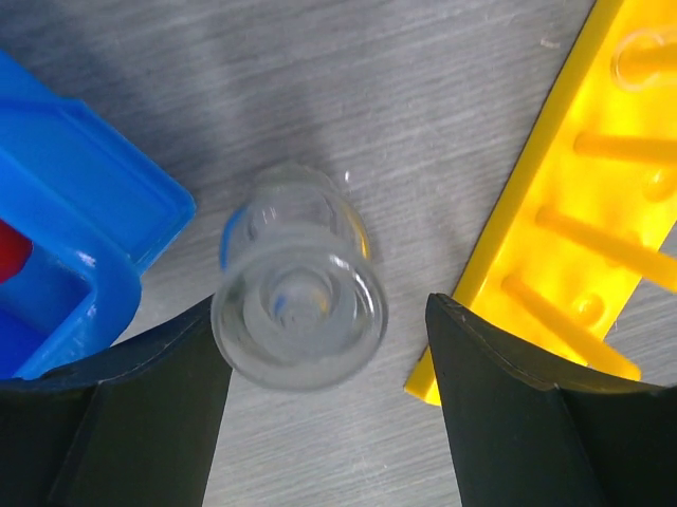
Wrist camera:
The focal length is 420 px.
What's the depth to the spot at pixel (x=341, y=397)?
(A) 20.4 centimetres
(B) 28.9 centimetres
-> (A) 20.4 centimetres
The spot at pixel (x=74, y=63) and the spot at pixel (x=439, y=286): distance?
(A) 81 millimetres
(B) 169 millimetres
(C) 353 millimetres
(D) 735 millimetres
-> (B) 169 millimetres
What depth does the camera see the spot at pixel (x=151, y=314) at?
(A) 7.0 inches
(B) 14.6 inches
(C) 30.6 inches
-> (A) 7.0 inches
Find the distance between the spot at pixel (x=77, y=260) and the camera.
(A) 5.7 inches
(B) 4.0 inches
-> (B) 4.0 inches
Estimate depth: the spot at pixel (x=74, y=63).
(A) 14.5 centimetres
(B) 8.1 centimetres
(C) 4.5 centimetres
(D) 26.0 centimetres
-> (A) 14.5 centimetres
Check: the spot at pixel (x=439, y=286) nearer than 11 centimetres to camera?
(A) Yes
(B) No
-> (B) No
